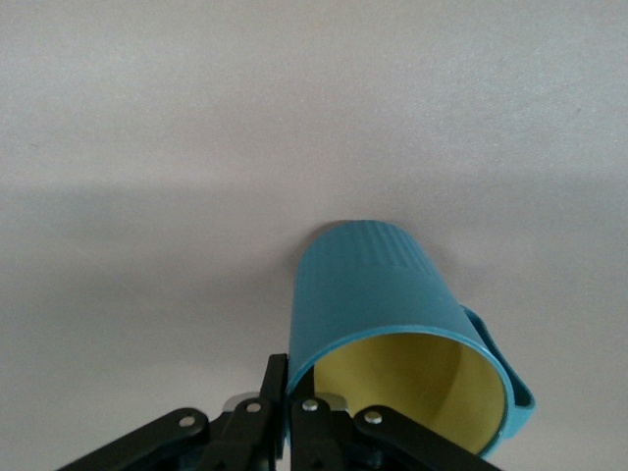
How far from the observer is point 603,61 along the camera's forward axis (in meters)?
0.198

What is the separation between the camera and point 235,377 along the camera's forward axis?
9.52 inches

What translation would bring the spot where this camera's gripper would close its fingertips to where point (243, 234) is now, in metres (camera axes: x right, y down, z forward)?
(-0.031, -0.061, 0.056)

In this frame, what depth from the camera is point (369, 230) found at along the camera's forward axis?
0.199 metres

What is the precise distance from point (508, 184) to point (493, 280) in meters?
0.056

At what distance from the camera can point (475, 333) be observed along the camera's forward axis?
0.129 m

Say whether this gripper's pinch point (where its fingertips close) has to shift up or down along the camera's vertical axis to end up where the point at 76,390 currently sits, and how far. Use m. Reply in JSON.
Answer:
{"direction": "down", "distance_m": 0.041}

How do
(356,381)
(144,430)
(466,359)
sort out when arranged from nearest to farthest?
(144,430)
(466,359)
(356,381)

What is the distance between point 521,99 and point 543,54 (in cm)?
2.4

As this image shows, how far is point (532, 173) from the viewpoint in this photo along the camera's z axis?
211mm

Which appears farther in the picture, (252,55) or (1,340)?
(1,340)

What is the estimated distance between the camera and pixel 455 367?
0.166 m

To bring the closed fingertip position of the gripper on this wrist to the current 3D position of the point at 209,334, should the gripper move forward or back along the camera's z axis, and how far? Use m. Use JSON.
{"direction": "forward", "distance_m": 0.072}

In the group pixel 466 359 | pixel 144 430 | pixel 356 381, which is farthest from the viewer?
pixel 356 381

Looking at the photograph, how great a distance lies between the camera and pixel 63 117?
0.682 ft

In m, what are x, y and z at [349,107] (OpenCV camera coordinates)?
(0.018, -0.069, 0.203)

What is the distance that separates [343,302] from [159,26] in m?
0.174

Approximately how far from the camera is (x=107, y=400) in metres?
0.250

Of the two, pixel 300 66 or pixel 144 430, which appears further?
pixel 300 66

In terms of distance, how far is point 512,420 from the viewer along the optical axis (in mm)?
134

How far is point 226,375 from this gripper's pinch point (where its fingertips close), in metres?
0.095

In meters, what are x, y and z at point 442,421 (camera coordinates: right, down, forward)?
(0.052, 0.077, 0.157)

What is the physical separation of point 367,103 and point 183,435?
0.172 m

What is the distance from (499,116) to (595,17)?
66mm

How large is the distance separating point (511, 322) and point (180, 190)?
8.38 inches

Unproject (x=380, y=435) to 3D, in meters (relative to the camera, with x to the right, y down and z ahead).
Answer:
(0.017, 0.053, 0.101)

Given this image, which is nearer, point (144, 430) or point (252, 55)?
point (144, 430)
